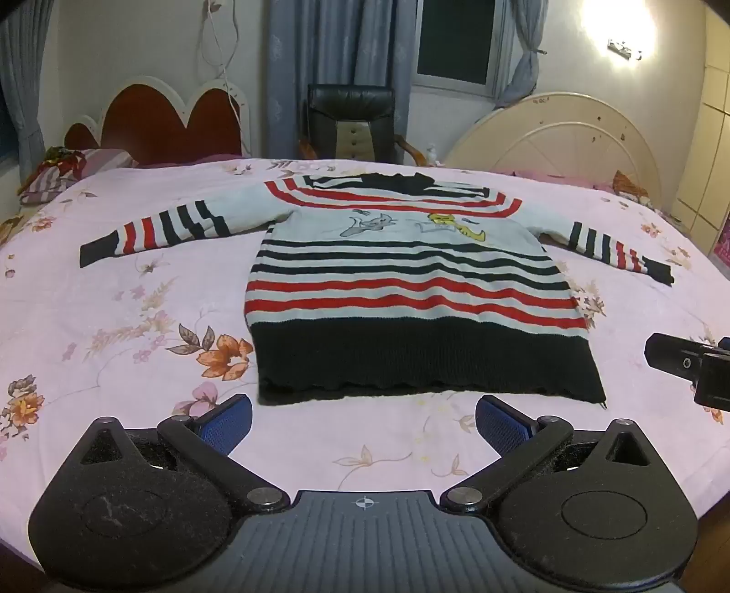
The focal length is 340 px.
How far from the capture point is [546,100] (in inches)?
57.44

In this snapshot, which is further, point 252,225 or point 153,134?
point 153,134

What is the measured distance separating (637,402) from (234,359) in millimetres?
382

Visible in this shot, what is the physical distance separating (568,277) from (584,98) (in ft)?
6.317

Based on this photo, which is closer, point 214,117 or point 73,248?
point 73,248

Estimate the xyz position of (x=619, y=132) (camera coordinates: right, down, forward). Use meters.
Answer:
(1.657, -1.187, 1.471)

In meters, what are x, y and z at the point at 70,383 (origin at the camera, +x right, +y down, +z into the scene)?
(-0.291, 0.065, 0.248)

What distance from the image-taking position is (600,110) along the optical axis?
4.631 feet

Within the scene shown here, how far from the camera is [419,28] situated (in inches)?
52.90

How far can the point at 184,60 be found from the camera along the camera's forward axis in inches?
51.35

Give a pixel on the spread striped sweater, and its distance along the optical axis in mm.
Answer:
(410, 292), 371 mm

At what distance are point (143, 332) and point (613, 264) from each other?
2.066 feet

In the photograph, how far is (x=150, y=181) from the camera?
2.155 feet

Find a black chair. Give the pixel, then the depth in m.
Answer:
(351,121), 1.508 m

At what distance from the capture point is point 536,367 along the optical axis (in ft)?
0.925

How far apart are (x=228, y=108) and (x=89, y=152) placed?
83.4 cm

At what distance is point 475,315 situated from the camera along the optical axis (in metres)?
0.334

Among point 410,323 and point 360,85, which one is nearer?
point 410,323

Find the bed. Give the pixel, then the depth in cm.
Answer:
[114,319], 32.3 cm

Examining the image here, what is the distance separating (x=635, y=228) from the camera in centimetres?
63.8
